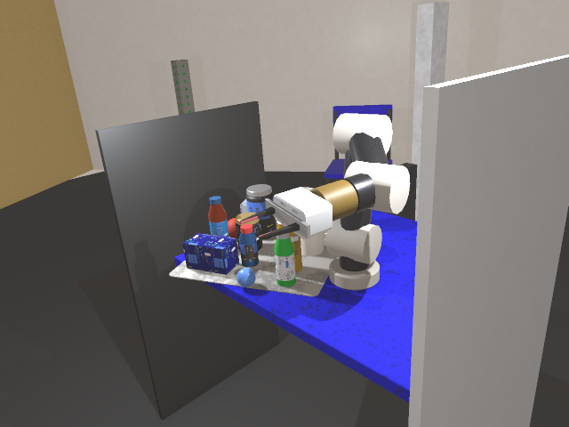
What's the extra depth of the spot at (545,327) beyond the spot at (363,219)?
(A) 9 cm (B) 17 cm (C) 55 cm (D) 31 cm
B
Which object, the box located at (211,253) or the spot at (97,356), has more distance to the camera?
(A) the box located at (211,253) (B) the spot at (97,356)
B
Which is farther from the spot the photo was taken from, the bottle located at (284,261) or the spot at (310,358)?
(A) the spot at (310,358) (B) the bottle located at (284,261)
A
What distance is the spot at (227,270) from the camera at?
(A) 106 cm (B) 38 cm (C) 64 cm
A
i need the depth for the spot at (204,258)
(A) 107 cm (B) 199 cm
A
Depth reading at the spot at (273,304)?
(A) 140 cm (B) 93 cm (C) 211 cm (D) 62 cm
B
